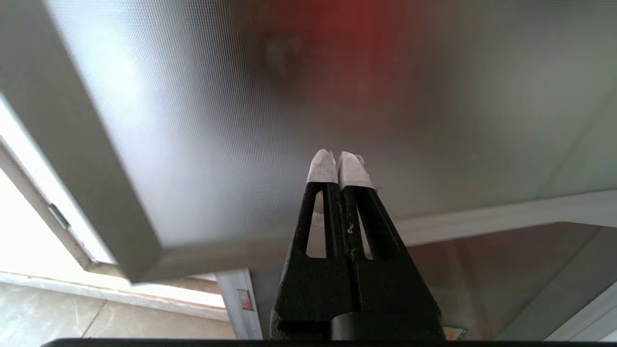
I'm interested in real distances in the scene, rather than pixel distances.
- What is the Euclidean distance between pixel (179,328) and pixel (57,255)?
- Just about 48.3 cm.
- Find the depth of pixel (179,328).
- I'd say 112.0 cm.
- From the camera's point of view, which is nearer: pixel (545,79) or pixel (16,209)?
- Closer: pixel (545,79)
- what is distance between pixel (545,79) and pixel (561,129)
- I'd say 5.5 cm.
